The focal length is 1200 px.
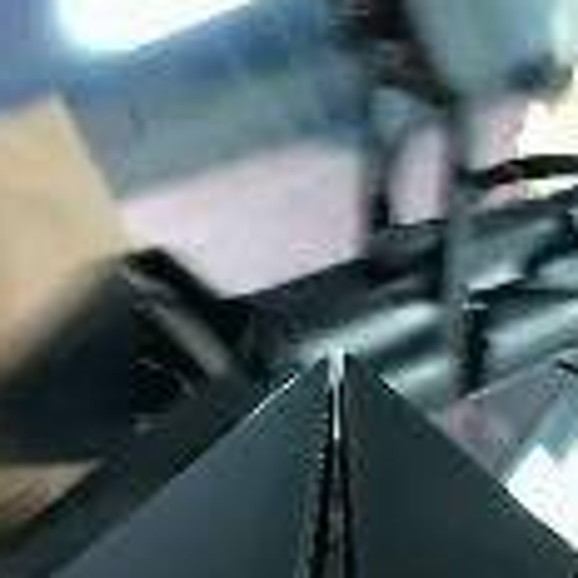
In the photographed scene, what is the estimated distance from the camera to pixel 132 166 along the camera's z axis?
0.602 metres

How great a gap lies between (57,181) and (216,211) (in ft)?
0.343

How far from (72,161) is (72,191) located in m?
0.015

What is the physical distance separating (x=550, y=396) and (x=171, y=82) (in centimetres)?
39.0

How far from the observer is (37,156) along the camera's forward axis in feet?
1.827

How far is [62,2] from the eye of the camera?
0.592 m

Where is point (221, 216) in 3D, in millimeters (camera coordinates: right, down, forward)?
(-36, -39, 642)

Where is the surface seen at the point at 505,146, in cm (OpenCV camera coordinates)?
(16.4, -10.7, 89.6)

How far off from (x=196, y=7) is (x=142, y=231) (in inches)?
5.80

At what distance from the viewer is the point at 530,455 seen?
830 millimetres

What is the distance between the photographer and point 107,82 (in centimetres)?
60.2

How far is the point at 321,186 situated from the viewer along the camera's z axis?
2.340 ft

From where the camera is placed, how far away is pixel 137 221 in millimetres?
596

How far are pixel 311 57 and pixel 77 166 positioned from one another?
0.706ft

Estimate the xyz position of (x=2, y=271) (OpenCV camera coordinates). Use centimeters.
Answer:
(-12.5, -0.8, 52.8)

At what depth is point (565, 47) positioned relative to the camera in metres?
1.015

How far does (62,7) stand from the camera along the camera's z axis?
1.938ft

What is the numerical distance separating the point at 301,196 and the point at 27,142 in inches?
7.58
